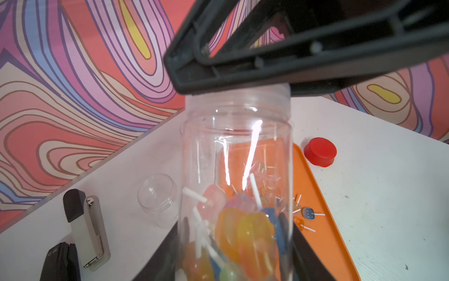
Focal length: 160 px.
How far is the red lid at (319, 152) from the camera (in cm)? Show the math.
Physical span ≈ 7.1 cm
Opposite edges: (315, 164), (325, 138)
Span in the image = sqrt((325 - 315)^2 + (164 - 138)^2) = 28 px
Distance = focal length * physical span / span in the image = 160 * 7.1 / 28 = 40.6 cm
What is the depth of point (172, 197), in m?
0.275
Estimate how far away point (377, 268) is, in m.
0.267
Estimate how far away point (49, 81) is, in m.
0.325
